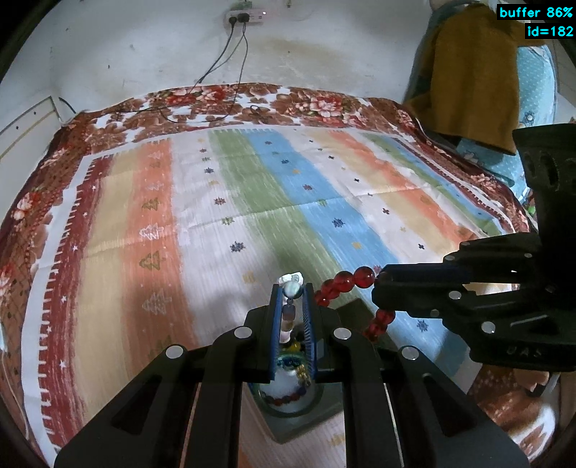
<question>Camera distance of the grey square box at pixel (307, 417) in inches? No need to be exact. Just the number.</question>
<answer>7</answer>
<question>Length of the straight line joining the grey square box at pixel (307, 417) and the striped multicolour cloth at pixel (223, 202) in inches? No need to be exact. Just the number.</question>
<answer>14</answer>
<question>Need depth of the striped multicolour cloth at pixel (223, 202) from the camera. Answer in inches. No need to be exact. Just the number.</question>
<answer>16</answer>
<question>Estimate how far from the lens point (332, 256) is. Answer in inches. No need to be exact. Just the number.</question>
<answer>14</answer>
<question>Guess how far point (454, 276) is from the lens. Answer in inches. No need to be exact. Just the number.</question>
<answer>4</answer>
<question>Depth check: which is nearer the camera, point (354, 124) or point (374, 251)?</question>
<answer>point (374, 251)</answer>
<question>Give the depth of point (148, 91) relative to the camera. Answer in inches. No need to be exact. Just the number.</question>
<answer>28</answer>
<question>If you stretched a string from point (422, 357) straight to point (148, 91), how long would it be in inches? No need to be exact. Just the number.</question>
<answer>47</answer>
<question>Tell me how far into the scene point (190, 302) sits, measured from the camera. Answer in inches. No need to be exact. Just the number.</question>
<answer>10</answer>
